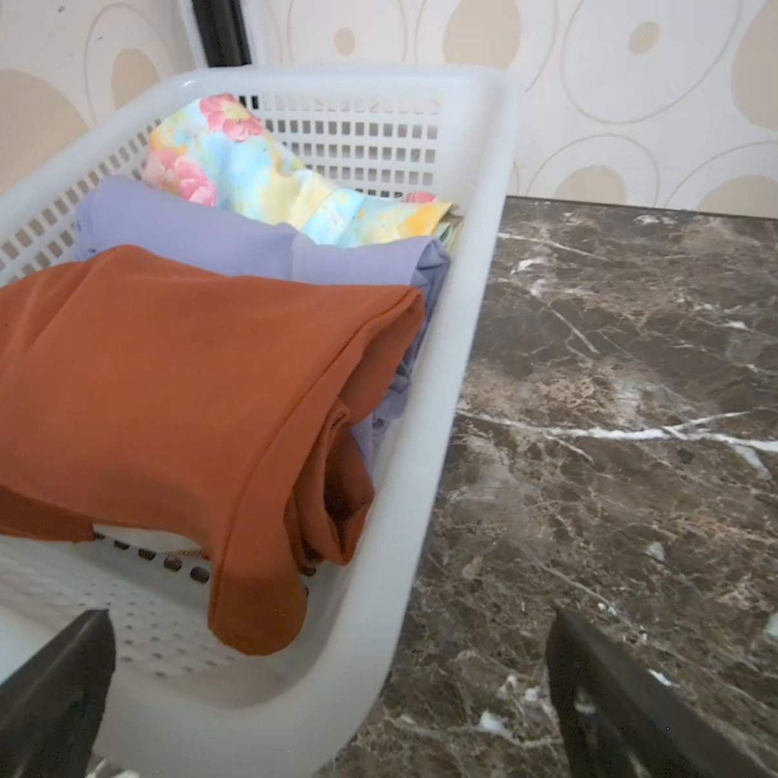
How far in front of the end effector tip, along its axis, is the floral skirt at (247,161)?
Estimated 25.1 cm.
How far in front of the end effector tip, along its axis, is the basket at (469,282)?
Estimated 9.5 cm.
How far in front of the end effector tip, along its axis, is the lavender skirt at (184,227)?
Estimated 19.3 cm.
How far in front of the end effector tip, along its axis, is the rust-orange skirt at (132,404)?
Estimated 6.9 cm.
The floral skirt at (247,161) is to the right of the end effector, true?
no
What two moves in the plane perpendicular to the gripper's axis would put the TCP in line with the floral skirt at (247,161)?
Move 5.4 cm left and 8.3 cm up.
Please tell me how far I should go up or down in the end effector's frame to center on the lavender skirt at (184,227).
It's 5.3 cm up.
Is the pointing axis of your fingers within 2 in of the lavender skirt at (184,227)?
no
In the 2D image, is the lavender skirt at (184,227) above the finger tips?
Yes.
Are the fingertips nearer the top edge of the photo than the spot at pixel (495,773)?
Yes.
